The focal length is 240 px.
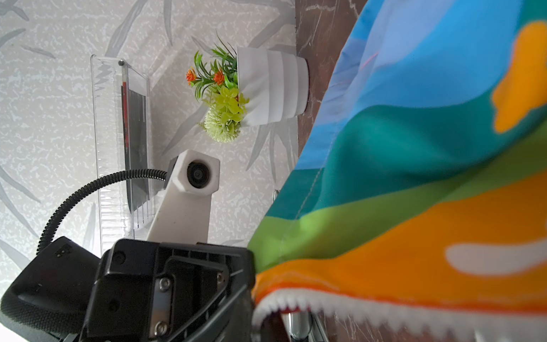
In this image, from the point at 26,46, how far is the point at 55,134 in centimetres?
18.5

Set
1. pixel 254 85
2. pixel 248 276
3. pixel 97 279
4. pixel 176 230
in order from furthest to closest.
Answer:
pixel 254 85
pixel 176 230
pixel 97 279
pixel 248 276

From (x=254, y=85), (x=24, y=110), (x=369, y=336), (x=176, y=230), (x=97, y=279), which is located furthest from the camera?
(x=24, y=110)

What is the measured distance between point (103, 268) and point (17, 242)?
63.7cm

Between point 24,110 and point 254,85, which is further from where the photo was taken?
point 24,110

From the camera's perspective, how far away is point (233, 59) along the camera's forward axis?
398 mm

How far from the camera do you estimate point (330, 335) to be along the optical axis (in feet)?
1.149

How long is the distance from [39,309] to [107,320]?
77mm

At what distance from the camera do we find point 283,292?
0.081 metres

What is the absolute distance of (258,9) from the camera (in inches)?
20.78

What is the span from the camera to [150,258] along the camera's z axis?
0.478ft

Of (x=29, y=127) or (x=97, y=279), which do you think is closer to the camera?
(x=97, y=279)

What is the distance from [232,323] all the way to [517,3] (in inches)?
5.23

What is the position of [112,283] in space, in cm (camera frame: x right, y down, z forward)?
(-9.3, 6.1, 13.2)

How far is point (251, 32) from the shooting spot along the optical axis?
53.1cm

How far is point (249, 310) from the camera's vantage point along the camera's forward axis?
3.05 inches

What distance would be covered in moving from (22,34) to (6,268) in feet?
1.660

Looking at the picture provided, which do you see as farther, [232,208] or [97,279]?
[232,208]

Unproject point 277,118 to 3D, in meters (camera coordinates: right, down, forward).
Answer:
(0.005, -0.086, 0.423)

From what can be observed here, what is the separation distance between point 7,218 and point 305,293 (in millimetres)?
762

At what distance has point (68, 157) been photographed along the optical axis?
508mm

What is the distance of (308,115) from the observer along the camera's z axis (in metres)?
0.414

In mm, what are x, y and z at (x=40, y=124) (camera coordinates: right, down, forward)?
(-526, -98, 493)
